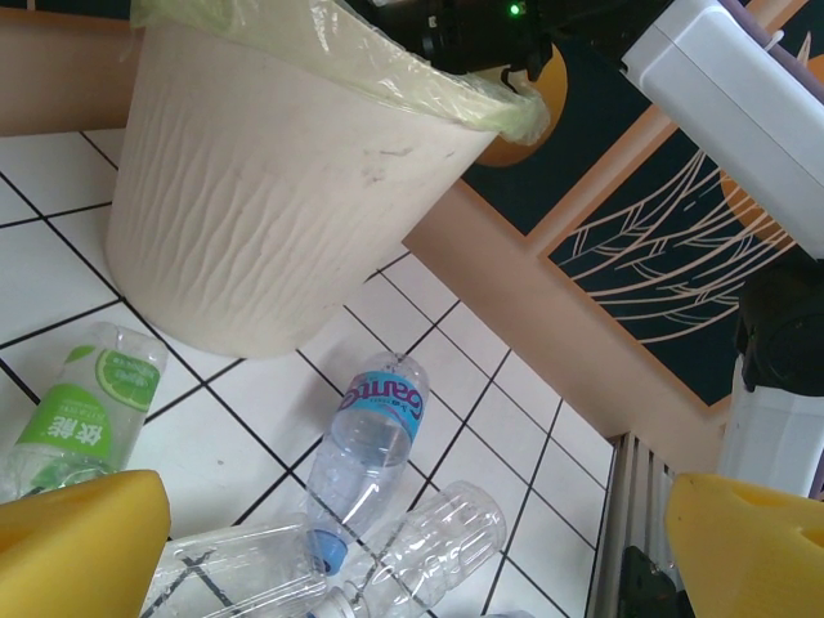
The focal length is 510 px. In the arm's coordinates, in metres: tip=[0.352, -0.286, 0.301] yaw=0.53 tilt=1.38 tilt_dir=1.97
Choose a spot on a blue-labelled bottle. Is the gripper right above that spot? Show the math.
Blue-labelled bottle: at (374, 425)
Spot straight below the gripper: below the image
Error right in the image ≈ 0.104 m
Error up in the image ≈ 0.205 m
Image right, in the arm's axes = (cos(yaw), sin(yaw)) = (cos(0.53), sin(0.53)) = (0.863, 0.506)
Image up, in the arm's axes = (-sin(yaw), cos(yaw)) = (-0.506, 0.863)
Move = error right × image right + error up × image up = 0.104 × (0.863, 0.506) + 0.205 × (-0.506, 0.863) = (-0.014, 0.230) m
Target = tip + move = (0.352, -0.286) + (-0.014, 0.230) = (0.338, -0.056) m
Distance to move = √((-0.014)² + 0.230²) = 0.230 m
Lined up (within 0.02 m)? 0.230 ≥ 0.02, so no
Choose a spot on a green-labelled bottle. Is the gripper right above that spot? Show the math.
Green-labelled bottle: at (90, 412)
Spot straight below the gripper: below the image
Error right in the image ≈ -0.079 m
Error up in the image ≈ 0.139 m
Image right, in the arm's axes = (cos(yaw), sin(yaw)) = (cos(0.53), sin(0.53)) = (0.863, 0.506)
Image up, in the arm's axes = (-sin(yaw), cos(yaw)) = (-0.506, 0.863)
Move = error right × image right + error up × image up = -0.079 × (0.863, 0.506) + 0.139 × (-0.506, 0.863) = (-0.139, 0.080) m
Target = tip + move = (0.352, -0.286) + (-0.139, 0.080) = (0.213, -0.206) m
Distance to move = √((-0.139)² + 0.080²) = 0.160 m
Lined up (within 0.02 m)? 0.160 ≥ 0.02, so no
